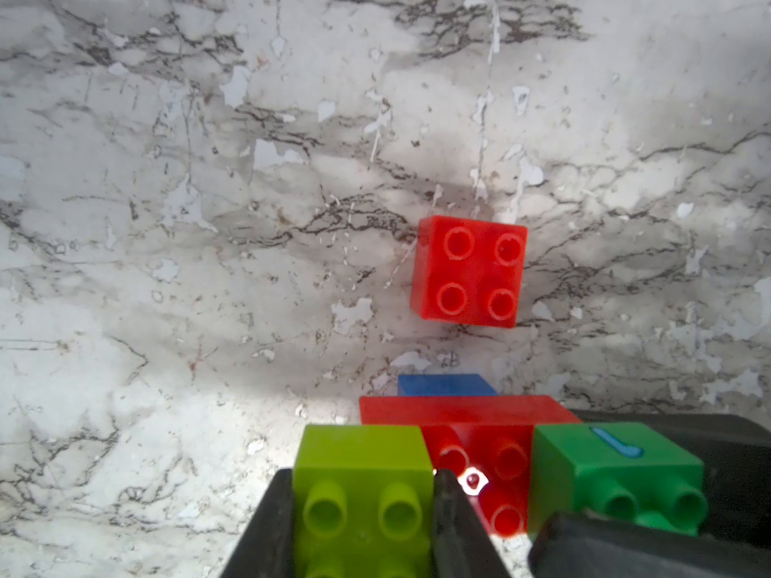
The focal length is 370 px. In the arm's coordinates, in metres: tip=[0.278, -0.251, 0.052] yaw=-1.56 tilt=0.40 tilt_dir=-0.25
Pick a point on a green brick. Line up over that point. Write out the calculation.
Green brick: pixel (364, 469)
Going straight down, the gripper lands at: (356, 485)
Offset right in the picture: about 0.000 m
Offset up in the picture: about 0.015 m
Picture right, in the arm's axes = (cos(yaw), sin(yaw)) = (cos(-1.56), sin(-1.56)) = (0.011, -1.000)
Picture up, in the arm's axes = (-sin(yaw), cos(yaw)) = (1.000, 0.011)
Move = offset right * picture right + offset up * picture up = 0.000 * (0.011, -1.000) + 0.015 * (1.000, 0.011) = (0.015, 0.000) m
Goal = tip + move = (0.278, -0.251) + (0.015, 0.000) = (0.293, -0.251) m
Distance to move = sqrt(0.015^2 + 0.000^2) = 0.015 m
Lined up already (within 0.02 m)? 0.015 < 0.02, so yes
